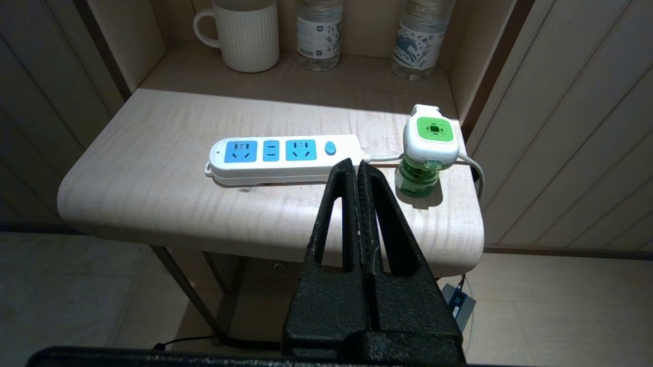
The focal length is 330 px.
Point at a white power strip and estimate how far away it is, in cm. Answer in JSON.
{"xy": [283, 157], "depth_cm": 37.0}
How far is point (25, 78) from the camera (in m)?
0.672
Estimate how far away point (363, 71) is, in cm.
53.5
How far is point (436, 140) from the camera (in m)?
0.309
